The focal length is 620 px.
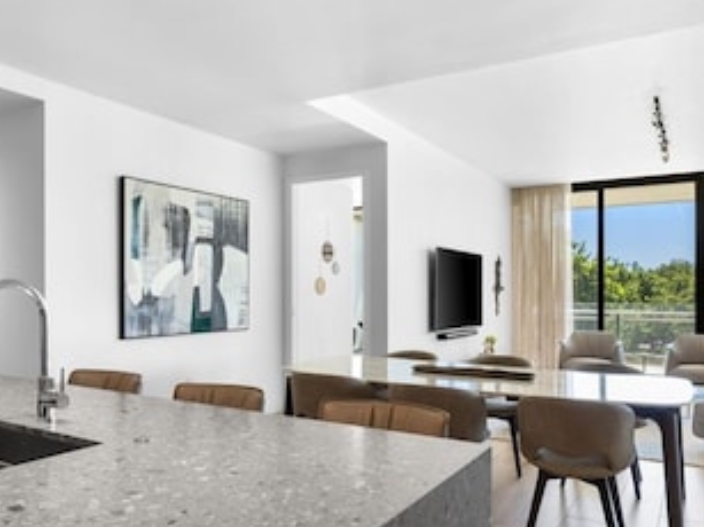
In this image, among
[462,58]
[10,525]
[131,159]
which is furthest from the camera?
[131,159]

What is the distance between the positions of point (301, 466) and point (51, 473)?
445mm

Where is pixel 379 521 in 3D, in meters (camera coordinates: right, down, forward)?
(0.04, 0.37, 0.86)

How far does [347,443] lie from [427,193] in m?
5.00

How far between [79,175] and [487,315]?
525 cm

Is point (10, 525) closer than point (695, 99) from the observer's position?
Yes

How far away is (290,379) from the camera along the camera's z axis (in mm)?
3604

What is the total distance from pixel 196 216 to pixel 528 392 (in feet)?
9.52

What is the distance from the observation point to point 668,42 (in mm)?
3615

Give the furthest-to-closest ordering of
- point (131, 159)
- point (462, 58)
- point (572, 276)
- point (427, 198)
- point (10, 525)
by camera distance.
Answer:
point (572, 276) → point (427, 198) → point (131, 159) → point (462, 58) → point (10, 525)

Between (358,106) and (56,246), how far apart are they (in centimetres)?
249

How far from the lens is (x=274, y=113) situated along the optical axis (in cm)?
448

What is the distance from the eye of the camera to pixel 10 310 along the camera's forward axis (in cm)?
389

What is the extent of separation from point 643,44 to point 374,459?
132 inches

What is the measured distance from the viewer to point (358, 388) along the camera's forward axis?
10.5ft

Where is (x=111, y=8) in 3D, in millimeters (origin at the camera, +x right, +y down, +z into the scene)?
(-1097, -1154, 2825)

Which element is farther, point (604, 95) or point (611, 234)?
point (611, 234)

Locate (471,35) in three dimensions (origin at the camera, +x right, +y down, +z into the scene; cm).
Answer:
(60, -115, 321)

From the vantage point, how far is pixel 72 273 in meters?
3.82

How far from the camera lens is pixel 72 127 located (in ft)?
12.8

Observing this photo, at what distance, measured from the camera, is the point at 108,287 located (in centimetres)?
406

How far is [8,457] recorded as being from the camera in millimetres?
1496
